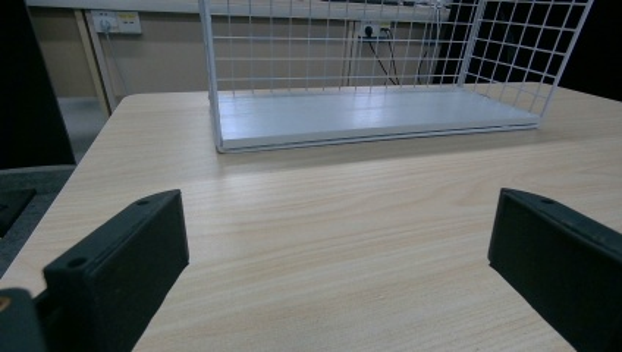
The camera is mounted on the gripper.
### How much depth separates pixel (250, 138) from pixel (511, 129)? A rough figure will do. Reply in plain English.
The extra depth of pixel (511, 129) over pixel (250, 138) is 99 millimeters.

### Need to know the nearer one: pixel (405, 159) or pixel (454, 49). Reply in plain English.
In this photo, of pixel (405, 159) and pixel (454, 49), the one closer to the camera is pixel (405, 159).

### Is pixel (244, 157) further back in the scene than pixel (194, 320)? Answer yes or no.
Yes.

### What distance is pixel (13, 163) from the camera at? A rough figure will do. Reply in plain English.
Measured from the camera, pixel (13, 163) is 1122 millimeters away.

